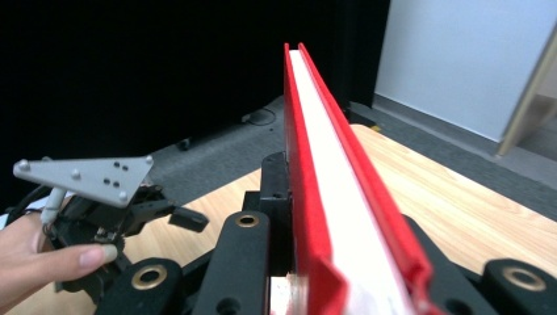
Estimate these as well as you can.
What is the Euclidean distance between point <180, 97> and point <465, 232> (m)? about 1.26m
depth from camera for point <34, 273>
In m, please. about 0.21m
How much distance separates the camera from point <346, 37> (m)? about 1.35m
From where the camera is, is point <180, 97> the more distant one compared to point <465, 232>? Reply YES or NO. YES
